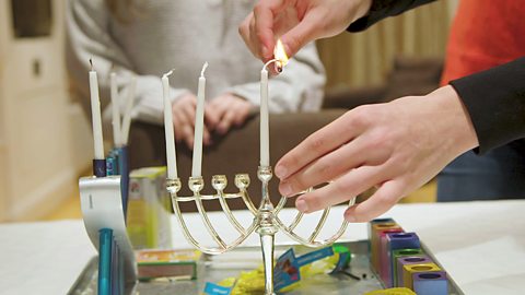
depth order the colorful candle box at x=149, y=209 vs the white candle at x=199, y=125 - farther ... The colorful candle box
the white candle at x=199, y=125 major axis length ... 97 mm
breadth of the colorful candle box at x=149, y=209 ... 45 mm
the white candle at x=199, y=125 width (real) ... 8 mm
